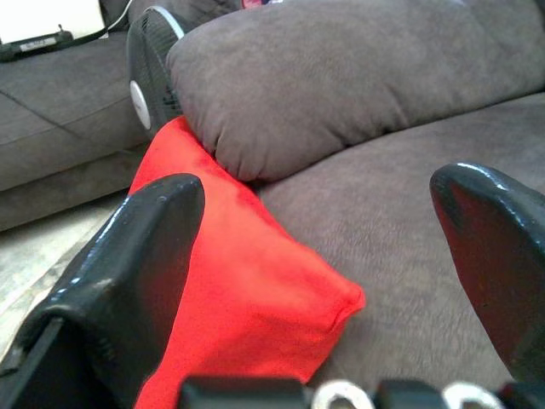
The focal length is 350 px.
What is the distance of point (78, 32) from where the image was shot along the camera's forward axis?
3.351ft

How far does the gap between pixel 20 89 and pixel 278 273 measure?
0.90m

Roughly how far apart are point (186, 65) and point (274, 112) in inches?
5.48

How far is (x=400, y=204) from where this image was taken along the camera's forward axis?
0.34m

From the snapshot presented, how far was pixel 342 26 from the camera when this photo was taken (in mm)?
447

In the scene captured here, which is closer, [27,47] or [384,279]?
[384,279]

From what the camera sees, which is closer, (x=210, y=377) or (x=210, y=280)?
(x=210, y=377)

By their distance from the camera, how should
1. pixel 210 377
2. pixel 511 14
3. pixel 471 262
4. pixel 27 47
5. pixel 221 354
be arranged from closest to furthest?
pixel 210 377, pixel 471 262, pixel 221 354, pixel 511 14, pixel 27 47

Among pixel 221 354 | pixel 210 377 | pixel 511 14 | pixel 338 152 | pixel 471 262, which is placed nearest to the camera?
pixel 210 377

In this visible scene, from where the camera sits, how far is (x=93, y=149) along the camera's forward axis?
91.4cm

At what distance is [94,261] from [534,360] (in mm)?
84

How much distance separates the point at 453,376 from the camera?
0.22 meters

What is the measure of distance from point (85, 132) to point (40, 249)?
15.41 inches

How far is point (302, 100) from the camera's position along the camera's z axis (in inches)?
16.03

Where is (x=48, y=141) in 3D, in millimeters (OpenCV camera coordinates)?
(-556, -146, 858)

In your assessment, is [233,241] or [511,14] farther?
[511,14]

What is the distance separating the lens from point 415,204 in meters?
0.34

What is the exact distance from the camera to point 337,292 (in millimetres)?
240

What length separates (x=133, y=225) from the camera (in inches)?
2.64

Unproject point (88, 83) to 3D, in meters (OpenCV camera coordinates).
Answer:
(-0.456, -0.291, 0.859)

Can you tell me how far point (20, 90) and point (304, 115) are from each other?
2.608ft

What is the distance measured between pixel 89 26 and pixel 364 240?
1105 mm

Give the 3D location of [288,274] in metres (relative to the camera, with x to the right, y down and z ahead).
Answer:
(0.012, 0.055, 0.256)
